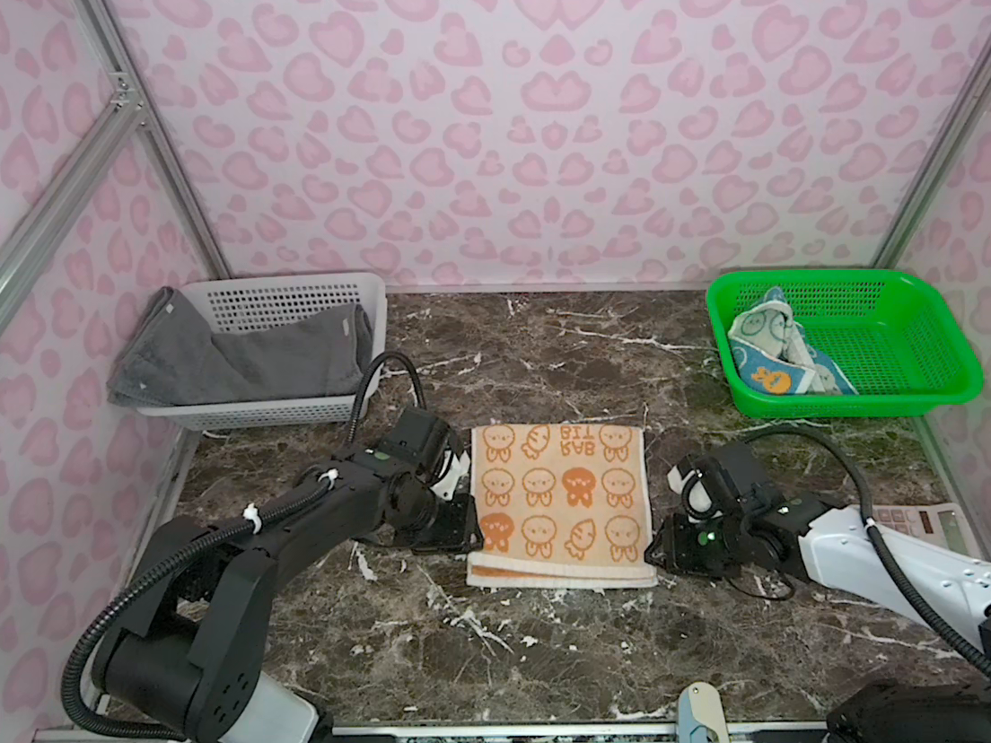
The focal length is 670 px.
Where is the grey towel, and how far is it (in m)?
(168, 357), 0.977 m
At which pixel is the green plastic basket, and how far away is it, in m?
(904, 352), 1.123 m
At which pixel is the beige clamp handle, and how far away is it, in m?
(700, 711), 0.756 m
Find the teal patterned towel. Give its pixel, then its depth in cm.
(772, 354), 106.2 cm
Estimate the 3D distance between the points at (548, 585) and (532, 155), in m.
0.643
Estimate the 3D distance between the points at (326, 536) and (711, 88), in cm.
81.3
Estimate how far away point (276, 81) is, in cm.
96.3
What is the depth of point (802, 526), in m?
0.621
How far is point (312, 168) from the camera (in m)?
1.077
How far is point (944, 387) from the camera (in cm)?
103.9
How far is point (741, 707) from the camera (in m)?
0.794
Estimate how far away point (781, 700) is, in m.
0.795
